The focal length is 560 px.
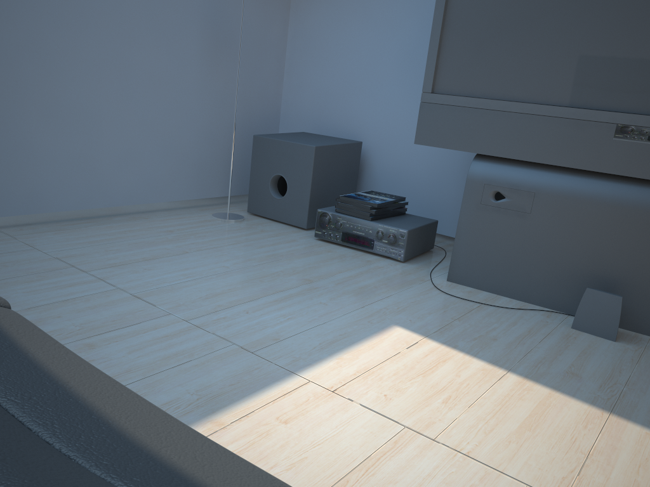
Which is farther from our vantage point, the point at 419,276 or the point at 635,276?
the point at 419,276

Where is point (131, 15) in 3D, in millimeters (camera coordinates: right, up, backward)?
(-831, 978, -2412)

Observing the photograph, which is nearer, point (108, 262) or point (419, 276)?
point (108, 262)

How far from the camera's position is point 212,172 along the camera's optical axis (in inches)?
118

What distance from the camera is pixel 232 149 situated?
271 centimetres

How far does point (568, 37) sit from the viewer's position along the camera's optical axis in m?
1.88

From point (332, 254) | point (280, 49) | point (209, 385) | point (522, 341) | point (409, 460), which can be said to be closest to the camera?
point (409, 460)

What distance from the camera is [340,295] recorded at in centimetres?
188

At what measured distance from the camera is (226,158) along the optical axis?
305 cm

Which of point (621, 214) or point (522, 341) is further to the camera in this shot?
point (621, 214)

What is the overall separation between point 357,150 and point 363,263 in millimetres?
835

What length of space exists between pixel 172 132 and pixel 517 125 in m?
1.60

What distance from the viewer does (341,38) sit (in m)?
2.99

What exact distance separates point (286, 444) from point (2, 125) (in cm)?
176

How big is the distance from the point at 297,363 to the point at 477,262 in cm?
100

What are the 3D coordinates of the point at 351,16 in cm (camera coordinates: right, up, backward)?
(14, 119, -294)

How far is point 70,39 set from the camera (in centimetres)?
223

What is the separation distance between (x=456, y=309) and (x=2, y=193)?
1752mm

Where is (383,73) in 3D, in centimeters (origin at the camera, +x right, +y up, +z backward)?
(30, 87, -287)

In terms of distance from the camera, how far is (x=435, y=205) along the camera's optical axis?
110 inches

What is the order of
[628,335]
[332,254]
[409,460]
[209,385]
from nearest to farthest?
[409,460] < [209,385] < [628,335] < [332,254]

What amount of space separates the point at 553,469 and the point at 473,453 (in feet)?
0.49

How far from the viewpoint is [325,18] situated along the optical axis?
3033 mm
